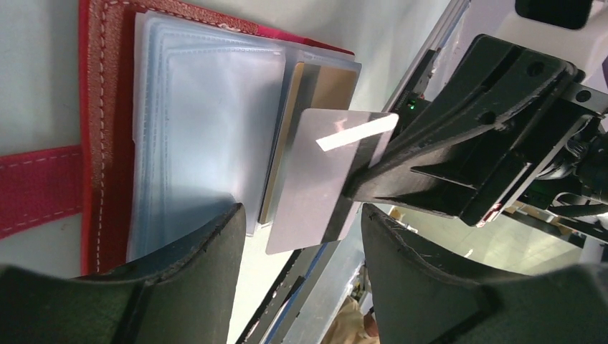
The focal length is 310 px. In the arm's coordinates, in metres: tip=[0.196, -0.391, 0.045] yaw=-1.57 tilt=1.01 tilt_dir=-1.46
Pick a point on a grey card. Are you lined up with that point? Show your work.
Grey card: pixel (323, 180)
Where the gripper would land, going straight down: (290, 204)
Offset right in the image ≈ 0.016 m
Offset up in the image ≈ 0.007 m
Image right, in the arm's axes = (cos(yaw), sin(yaw)) = (cos(-1.57), sin(-1.57)) = (0.001, -1.000)
Image up, in the arm's axes = (-sin(yaw), cos(yaw)) = (1.000, 0.001)
Move = offset right × image right + offset up × image up = 0.016 × (0.001, -1.000) + 0.007 × (1.000, 0.001) = (0.007, -0.016) m
Goal = tip + move = (0.196, -0.391) + (0.007, -0.016) = (0.203, -0.407) m
Distance to move = √(0.007² + (-0.016)²) = 0.017 m
Lined up (within 0.02 m)? 0.017 < 0.02, so yes
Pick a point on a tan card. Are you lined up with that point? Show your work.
Tan card: pixel (319, 89)
Where the gripper would land, going straight down: (290, 204)
Offset right in the image ≈ 0.041 m
Offset up in the image ≈ 0.040 m
Image right, in the arm's axes = (cos(yaw), sin(yaw)) = (cos(-1.57), sin(-1.57)) = (0.001, -1.000)
Image up, in the arm's axes = (-sin(yaw), cos(yaw)) = (1.000, 0.001)
Move = offset right × image right + offset up × image up = 0.041 × (0.001, -1.000) + 0.040 × (1.000, 0.001) = (0.040, -0.041) m
Goal = tip + move = (0.196, -0.391) + (0.040, -0.041) = (0.236, -0.432) m
Distance to move = √(0.040² + (-0.041)²) = 0.057 m
Lined up (within 0.02 m)? 0.057 ≥ 0.02, so no
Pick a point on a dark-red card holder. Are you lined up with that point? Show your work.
Dark-red card holder: pixel (108, 107)
Where the gripper would land, going straight down: (290, 204)
Offset right in the image ≈ -0.047 m
Offset up in the image ≈ 0.074 m
Image right, in the arm's axes = (cos(yaw), sin(yaw)) = (cos(-1.57), sin(-1.57)) = (0.001, -1.000)
Image up, in the arm's axes = (-sin(yaw), cos(yaw)) = (1.000, 0.001)
Move = offset right × image right + offset up × image up = -0.047 × (0.001, -1.000) + 0.074 × (1.000, 0.001) = (0.074, 0.047) m
Goal = tip + move = (0.196, -0.391) + (0.074, 0.047) = (0.270, -0.344) m
Distance to move = √(0.074² + 0.047²) = 0.088 m
Lined up (within 0.02 m)? 0.088 ≥ 0.02, so no
